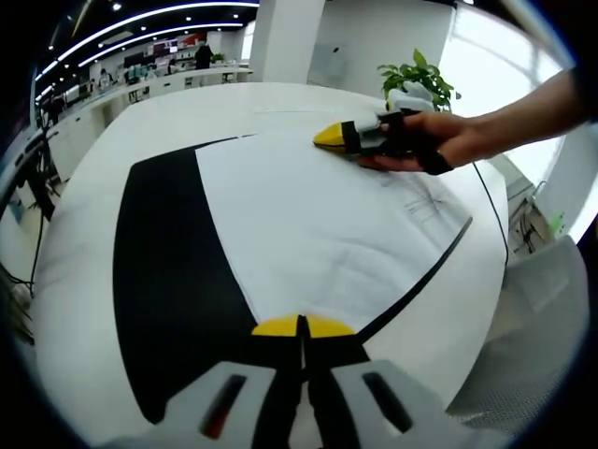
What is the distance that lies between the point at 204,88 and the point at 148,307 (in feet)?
3.03

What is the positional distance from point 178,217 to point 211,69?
2.83 metres

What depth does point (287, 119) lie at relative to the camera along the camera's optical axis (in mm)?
388

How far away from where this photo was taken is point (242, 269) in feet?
0.46

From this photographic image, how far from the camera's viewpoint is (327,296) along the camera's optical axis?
133 mm

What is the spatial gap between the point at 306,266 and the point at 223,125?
32.2 cm

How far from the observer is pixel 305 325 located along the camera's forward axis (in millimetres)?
99

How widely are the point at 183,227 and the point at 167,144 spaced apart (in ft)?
0.69

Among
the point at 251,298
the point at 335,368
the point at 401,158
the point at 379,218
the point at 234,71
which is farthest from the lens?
the point at 234,71

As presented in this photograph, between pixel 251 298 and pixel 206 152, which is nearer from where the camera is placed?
pixel 251 298

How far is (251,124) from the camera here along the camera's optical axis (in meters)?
0.34

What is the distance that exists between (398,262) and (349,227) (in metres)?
0.06

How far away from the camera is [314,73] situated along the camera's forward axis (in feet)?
9.06

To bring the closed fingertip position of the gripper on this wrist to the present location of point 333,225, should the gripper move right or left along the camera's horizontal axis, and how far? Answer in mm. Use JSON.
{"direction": "right", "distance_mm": 26}

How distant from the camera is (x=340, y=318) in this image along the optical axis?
12.4cm

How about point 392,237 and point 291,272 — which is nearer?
point 291,272

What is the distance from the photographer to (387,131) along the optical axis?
0.703 feet

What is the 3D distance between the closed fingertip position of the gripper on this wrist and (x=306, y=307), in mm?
11

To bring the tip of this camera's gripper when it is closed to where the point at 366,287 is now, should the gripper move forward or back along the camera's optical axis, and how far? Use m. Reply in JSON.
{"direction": "forward", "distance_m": 0.026}

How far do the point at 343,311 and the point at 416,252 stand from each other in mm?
102

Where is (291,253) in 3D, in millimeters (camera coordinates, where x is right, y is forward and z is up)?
(-8, 154, -23)

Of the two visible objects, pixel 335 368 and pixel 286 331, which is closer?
pixel 335 368

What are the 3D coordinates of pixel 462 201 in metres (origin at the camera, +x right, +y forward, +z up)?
(0.326, 0.299, 0.046)

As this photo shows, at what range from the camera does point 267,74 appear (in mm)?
2106

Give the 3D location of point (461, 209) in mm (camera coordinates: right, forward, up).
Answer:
(270, 251, 26)

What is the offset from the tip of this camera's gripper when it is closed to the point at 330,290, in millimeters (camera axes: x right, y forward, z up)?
(18, 22, 10)

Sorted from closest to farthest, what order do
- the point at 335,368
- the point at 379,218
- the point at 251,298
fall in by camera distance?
the point at 335,368, the point at 251,298, the point at 379,218
